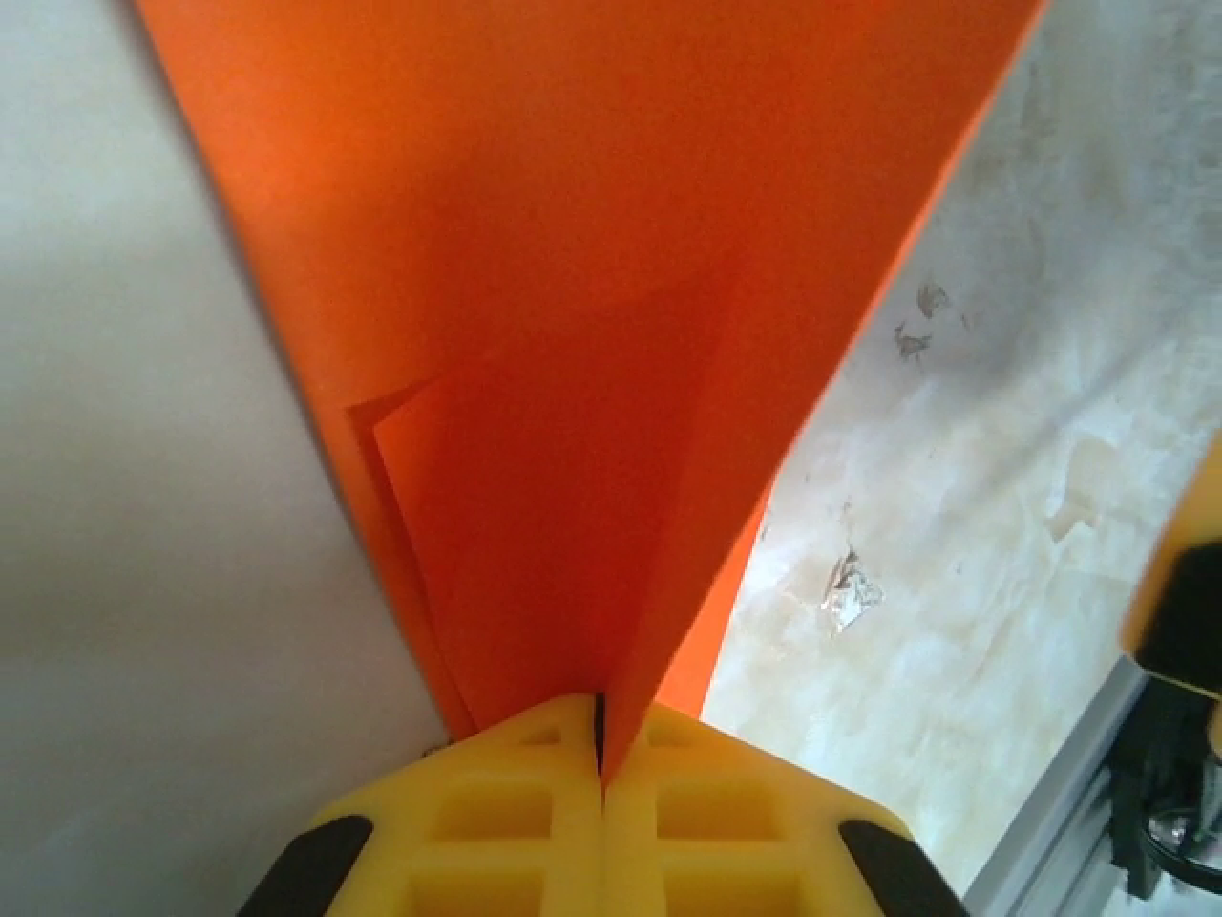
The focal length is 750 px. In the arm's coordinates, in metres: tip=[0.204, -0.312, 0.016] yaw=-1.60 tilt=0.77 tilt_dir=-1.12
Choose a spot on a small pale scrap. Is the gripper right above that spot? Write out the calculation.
Small pale scrap: at (850, 589)
Spot straight below the gripper: (584, 727)
Error right in the image ≈ 0.060 m
Error up in the image ≈ 0.007 m
Image right, in the arm's axes = (cos(yaw), sin(yaw)) = (cos(-1.60), sin(-1.60)) = (-0.029, -1.000)
Image up, in the arm's axes = (-sin(yaw), cos(yaw)) = (1.000, -0.029)
Move = error right × image right + error up × image up = 0.060 × (-0.029, -1.000) + 0.007 × (1.000, -0.029) = (0.005, -0.060) m
New position = tip + move = (0.204, -0.312) + (0.005, -0.060) = (0.209, -0.372) m
Distance to move = √(0.005² + (-0.060)²) = 0.060 m
Lined up (within 0.02 m)? 0.060 ≥ 0.02, so no
